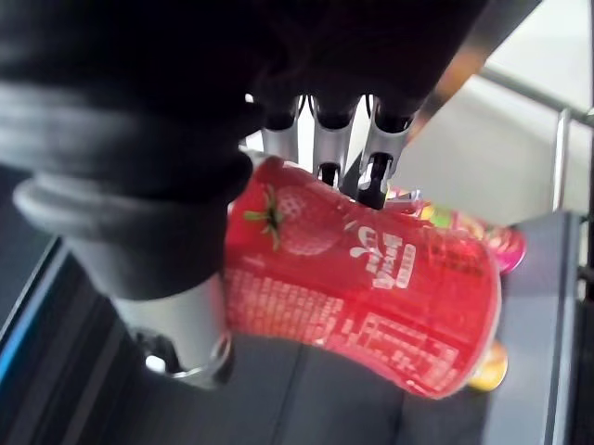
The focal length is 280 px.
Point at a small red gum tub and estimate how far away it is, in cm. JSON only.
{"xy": [362, 288], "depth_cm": 9.1}
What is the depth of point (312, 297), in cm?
9.0
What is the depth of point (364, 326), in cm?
9.3
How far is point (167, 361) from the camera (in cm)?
7.5
